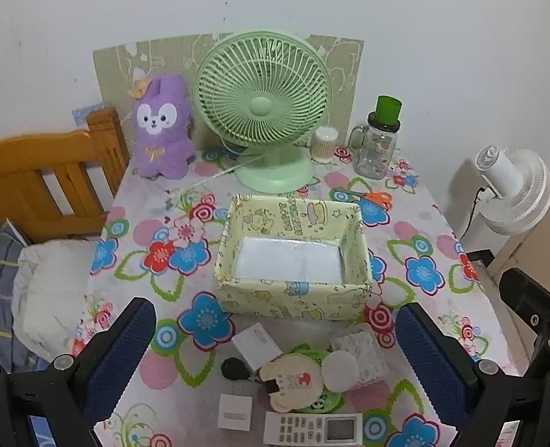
Could you check which is nearer to the camera, the white square adapter at [234, 412] or the purple plush at [162, 128]? Tell me briefly.

Looks like the white square adapter.

The white box at [256, 342] or the cotton swab jar at [325, 145], farther from camera? Answer in a sentence.

The cotton swab jar is deeper.

Tell me if the white disc at [340, 370] is farther away than the green desk fan at [264, 111].

No.

